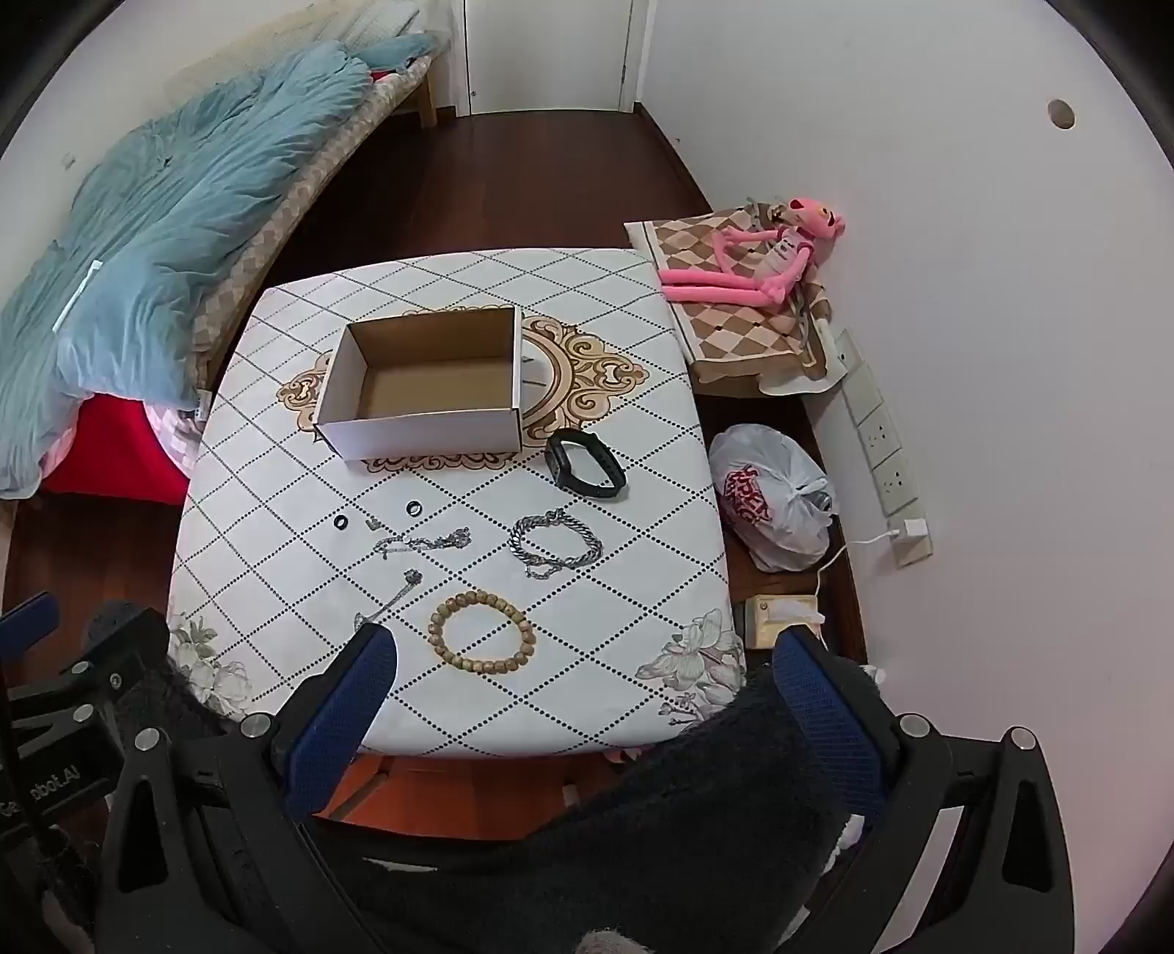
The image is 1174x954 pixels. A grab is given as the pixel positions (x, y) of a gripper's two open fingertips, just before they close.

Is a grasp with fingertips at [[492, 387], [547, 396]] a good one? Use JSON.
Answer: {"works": true}

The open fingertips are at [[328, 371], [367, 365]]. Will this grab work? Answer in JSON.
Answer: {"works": true}

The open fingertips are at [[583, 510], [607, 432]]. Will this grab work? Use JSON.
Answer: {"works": true}

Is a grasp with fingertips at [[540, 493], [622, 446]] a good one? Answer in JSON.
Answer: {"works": true}

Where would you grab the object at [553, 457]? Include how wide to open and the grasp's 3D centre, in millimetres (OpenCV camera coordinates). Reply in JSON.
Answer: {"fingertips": [[548, 499], [600, 429]], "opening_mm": 85, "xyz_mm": [-7, -32, 399]}

